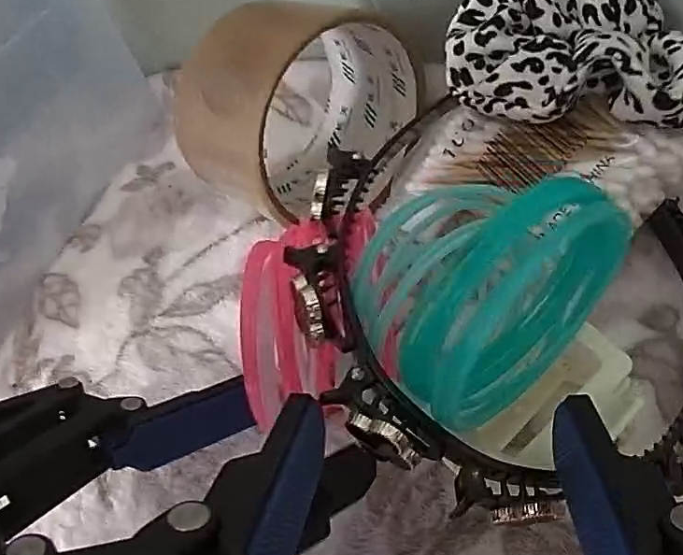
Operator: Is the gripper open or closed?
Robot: The gripper is open, with a wide gap between its fingers.
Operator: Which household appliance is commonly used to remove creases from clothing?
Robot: A clothes iron
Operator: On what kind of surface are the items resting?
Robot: They are resting on a soft, pale fabric with a grey leaf pattern.
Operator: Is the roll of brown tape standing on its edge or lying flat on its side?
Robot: The roll of tape is standing on its edge, with its open centre visible.
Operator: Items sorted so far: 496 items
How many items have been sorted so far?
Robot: 496 items
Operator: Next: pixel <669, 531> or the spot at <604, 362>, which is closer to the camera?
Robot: Pixel <669, 531>.
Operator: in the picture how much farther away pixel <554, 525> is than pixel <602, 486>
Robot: Approximately 53 millimeters.
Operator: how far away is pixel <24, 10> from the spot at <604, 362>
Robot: Approximately 269 millimeters.
